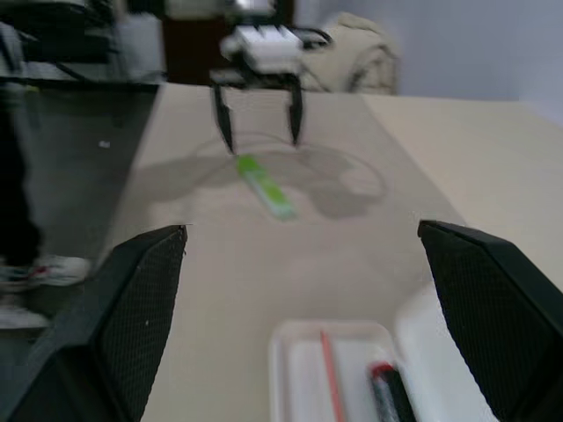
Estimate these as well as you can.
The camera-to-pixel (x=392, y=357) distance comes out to 258 mm.
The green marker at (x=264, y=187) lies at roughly 418 mm from the camera.
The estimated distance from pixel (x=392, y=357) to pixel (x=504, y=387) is 210 mm.
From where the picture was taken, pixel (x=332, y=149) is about 515 mm away.
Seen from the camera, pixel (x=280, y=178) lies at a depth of 437 mm.
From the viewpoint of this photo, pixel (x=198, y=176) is 426 mm away.
